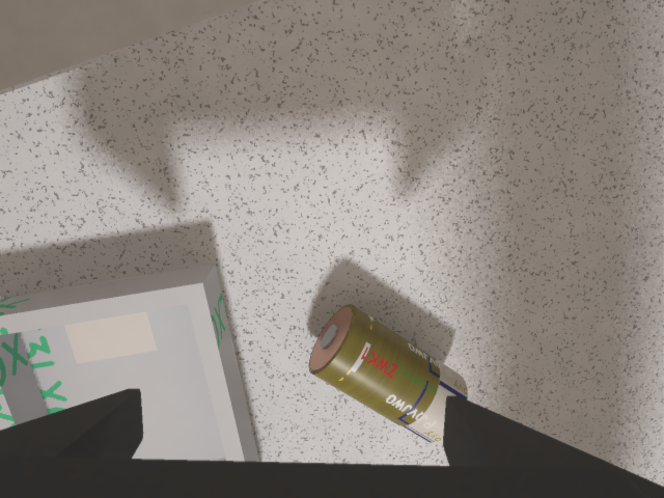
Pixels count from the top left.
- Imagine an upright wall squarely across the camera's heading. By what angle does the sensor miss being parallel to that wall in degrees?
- 75 degrees.
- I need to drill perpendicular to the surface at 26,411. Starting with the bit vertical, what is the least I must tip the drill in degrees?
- 90 degrees.
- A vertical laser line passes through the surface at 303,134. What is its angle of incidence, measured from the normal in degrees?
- 0 degrees.
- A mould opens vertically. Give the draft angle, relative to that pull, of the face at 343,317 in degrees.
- 0 degrees.
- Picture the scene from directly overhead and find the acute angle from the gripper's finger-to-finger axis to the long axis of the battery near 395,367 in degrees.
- 34 degrees.
